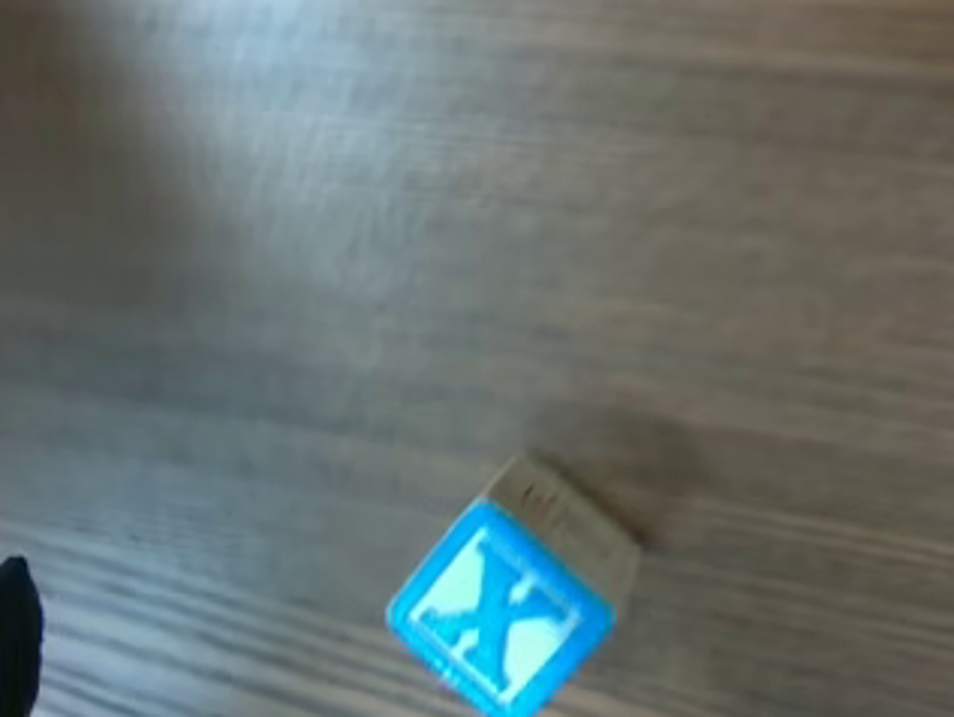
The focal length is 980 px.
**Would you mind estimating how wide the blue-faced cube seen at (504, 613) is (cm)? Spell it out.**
four centimetres

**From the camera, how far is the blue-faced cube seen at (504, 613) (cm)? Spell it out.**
sixteen centimetres

